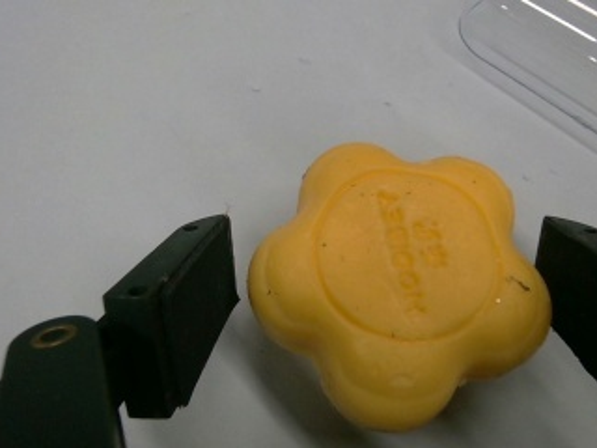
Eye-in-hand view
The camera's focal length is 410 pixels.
How wide should I open the fingers to get around the yellow flower-shaped soap bar, in m? 0.061
distance camera the yellow flower-shaped soap bar
Answer in m. 0.080
